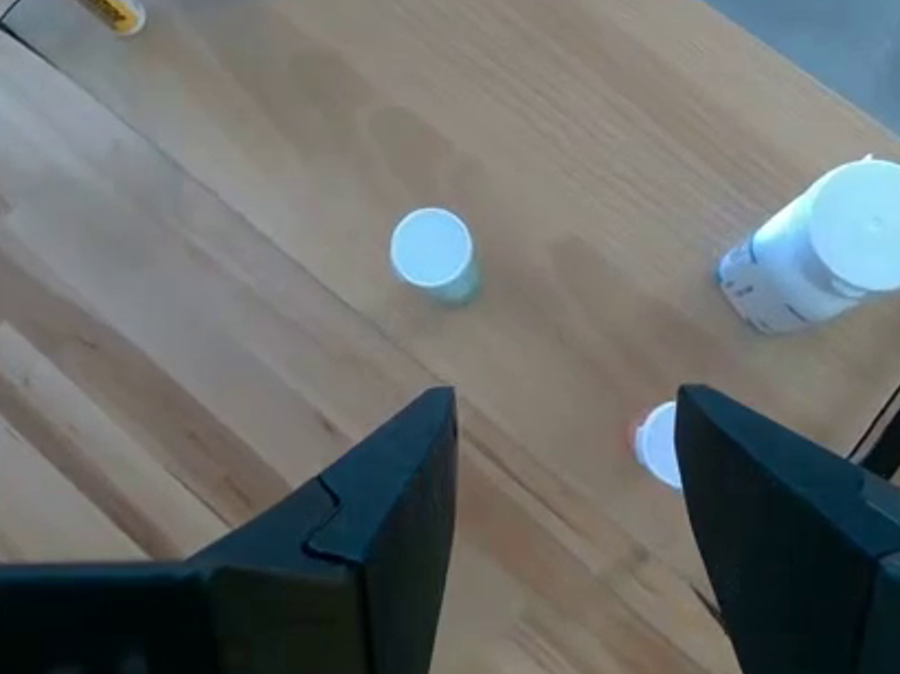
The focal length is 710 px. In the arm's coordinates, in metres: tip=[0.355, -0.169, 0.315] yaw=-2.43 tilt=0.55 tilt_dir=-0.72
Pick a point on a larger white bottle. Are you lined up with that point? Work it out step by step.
Larger white bottle: at (837, 238)
Where the gripper would land: (576, 422)
Error right in the image ≈ 0.076 m
Error up in the image ≈ 0.051 m
Image right, in the arm's axes = (cos(yaw), sin(yaw)) = (cos(-2.43), sin(-2.43)) = (-0.757, -0.653)
Image up, in the arm's axes = (-sin(yaw), cos(yaw)) = (0.653, -0.757)
Move = error right * image right + error up * image up = 0.076 * (-0.757, -0.653) + 0.051 * (0.653, -0.757) = (-0.024, -0.088) m
Target = tip + move = (0.355, -0.169) + (-0.024, -0.088) = (0.331, -0.257) m
Length of the move = sqrt((-0.024)^2 + (-0.088)^2) = 0.091 m
Lined up (within 0.02 m)? 0.091 >= 0.02, so no
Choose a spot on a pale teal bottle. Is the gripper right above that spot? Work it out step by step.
Pale teal bottle: at (429, 246)
Where the gripper would land: (576, 422)
Error right in the image ≈ -0.047 m
Error up in the image ≈ 0.055 m
Image right, in the arm's axes = (cos(yaw), sin(yaw)) = (cos(-2.43), sin(-2.43)) = (-0.757, -0.653)
Image up, in the arm's axes = (-sin(yaw), cos(yaw)) = (0.653, -0.757)
Move = error right * image right + error up * image up = -0.047 * (-0.757, -0.653) + 0.055 * (0.653, -0.757) = (0.071, -0.011) m
Target = tip + move = (0.355, -0.169) + (0.071, -0.011) = (0.426, -0.180) m
Length of the move = sqrt(0.071^2 + (-0.011)^2) = 0.072 m
Lined up (within 0.02 m)? 0.072 >= 0.02, so no
